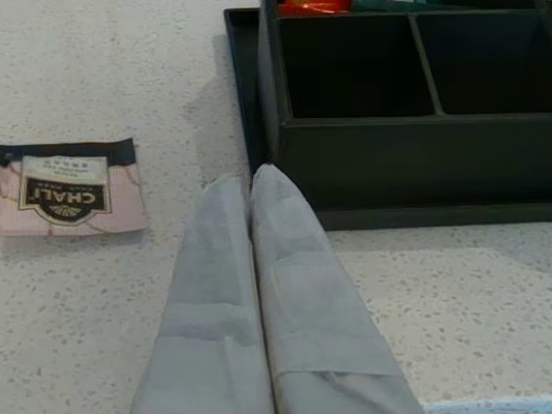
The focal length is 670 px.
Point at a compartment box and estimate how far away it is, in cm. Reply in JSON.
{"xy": [429, 108], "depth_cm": 34.9}
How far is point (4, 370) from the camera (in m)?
0.32
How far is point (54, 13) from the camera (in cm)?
57.8
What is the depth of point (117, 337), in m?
0.33
